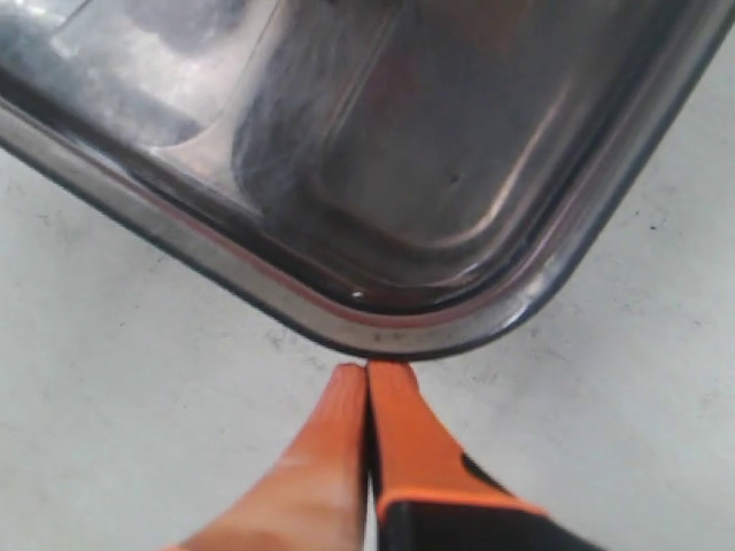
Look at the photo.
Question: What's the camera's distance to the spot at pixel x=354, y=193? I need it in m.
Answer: around 0.195 m

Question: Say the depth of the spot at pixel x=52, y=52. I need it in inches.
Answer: around 8.2 in

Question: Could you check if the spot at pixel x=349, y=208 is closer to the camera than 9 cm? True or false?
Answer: false

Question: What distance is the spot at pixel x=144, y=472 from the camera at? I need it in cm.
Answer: around 20.9 cm

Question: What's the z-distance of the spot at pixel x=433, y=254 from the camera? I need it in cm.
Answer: around 19.1 cm

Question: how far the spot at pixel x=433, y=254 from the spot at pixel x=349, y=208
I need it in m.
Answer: around 0.033 m

